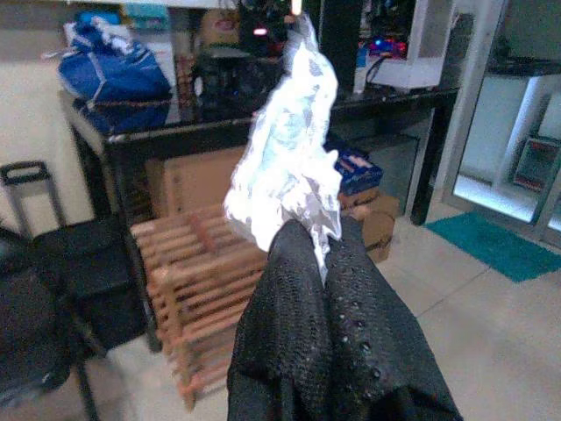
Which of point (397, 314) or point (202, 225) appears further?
point (202, 225)

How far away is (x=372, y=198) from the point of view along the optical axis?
52.49 inches

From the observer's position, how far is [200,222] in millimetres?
883

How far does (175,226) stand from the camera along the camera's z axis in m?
0.876

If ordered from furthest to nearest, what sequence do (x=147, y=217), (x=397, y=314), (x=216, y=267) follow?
(x=147, y=217) → (x=216, y=267) → (x=397, y=314)

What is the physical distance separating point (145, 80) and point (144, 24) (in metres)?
0.235

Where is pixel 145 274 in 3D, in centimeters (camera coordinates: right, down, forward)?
(-36.1, 17.1, 92.8)

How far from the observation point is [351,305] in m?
0.063

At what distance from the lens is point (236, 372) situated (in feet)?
0.201

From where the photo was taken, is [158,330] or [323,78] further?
[158,330]

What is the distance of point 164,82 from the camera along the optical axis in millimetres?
1143

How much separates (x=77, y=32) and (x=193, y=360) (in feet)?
3.297

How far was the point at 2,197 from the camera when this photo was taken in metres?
1.235

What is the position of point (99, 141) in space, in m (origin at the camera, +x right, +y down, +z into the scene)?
(-0.417, -0.155, 0.803)

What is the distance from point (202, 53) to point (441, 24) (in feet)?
2.688

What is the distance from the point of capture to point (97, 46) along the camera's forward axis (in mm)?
1027

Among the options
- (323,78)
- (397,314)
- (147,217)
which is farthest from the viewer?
(147,217)

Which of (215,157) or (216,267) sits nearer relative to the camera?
(216,267)

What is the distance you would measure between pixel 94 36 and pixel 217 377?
1022 mm

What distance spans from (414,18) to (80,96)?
1.075 m

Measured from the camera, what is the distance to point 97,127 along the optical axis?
832 mm

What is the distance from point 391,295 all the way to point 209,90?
3.202 ft

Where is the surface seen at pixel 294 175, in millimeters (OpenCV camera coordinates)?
(4, -11, 116)
